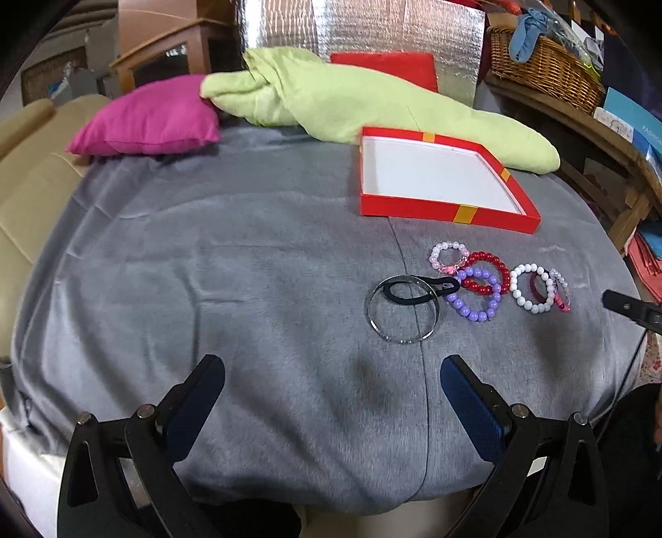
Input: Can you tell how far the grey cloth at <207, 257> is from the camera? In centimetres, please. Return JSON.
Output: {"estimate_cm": 25.6}
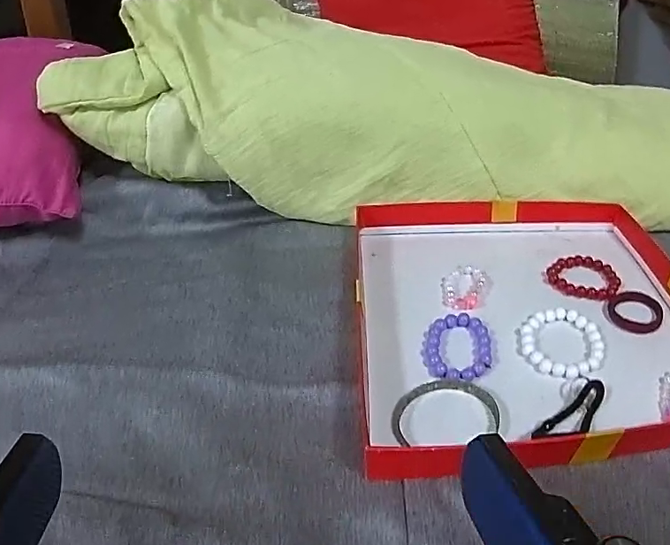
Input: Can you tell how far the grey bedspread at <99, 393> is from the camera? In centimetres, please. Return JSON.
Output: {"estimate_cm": 34.5}
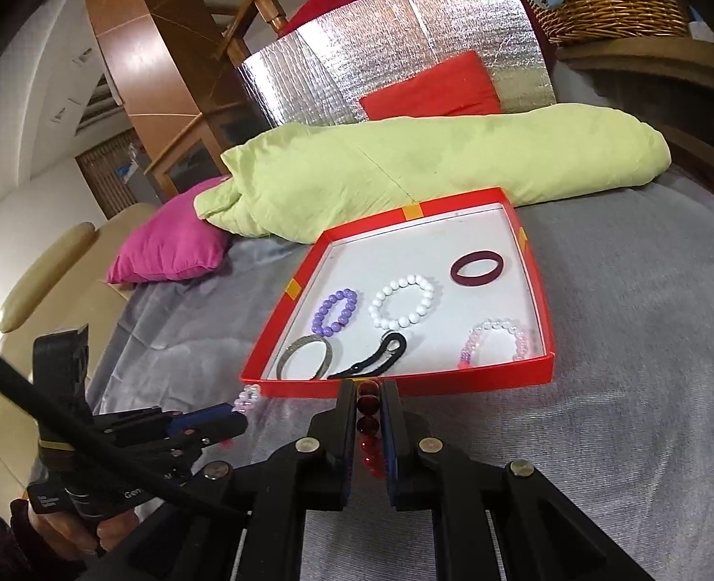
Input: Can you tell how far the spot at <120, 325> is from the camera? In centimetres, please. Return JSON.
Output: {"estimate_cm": 60.0}
